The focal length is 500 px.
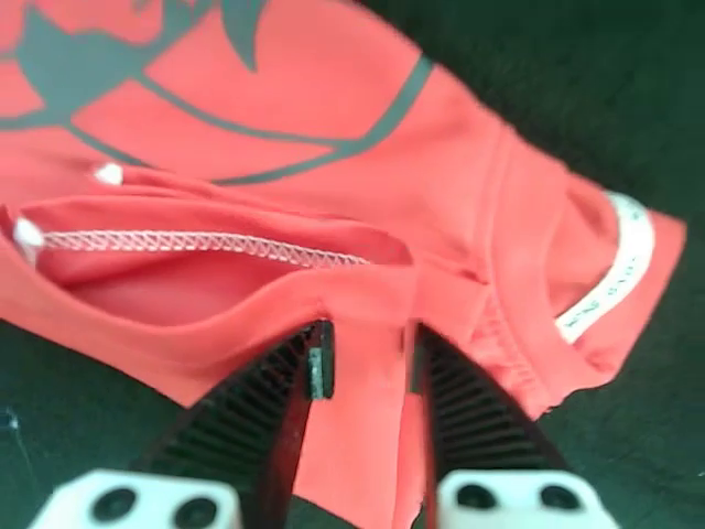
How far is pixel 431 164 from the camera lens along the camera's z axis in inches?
5.02

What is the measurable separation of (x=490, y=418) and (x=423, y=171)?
0.063 metres

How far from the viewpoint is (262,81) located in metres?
0.128

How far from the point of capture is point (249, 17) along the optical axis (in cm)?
12.4

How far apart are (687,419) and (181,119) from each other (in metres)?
0.192

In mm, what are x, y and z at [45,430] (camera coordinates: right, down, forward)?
(-114, 59, 177)

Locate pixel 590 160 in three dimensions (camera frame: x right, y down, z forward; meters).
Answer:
(0.064, -0.030, 0.142)

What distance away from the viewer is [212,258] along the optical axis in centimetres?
13.6

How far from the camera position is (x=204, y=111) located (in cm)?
13.0

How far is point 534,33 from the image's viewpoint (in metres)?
0.129

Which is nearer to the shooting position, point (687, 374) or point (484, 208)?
point (484, 208)

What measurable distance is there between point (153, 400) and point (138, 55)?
0.363 ft

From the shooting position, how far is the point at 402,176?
0.424 feet

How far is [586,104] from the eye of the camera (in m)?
0.136

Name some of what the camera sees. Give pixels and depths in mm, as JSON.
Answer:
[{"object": "white neck label", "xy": [613, 276], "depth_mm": 132}, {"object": "red shirt", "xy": [275, 99], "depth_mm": 129}]

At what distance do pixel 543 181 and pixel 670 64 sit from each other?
0.049m

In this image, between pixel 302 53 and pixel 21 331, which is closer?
pixel 302 53

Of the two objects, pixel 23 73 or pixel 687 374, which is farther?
pixel 687 374
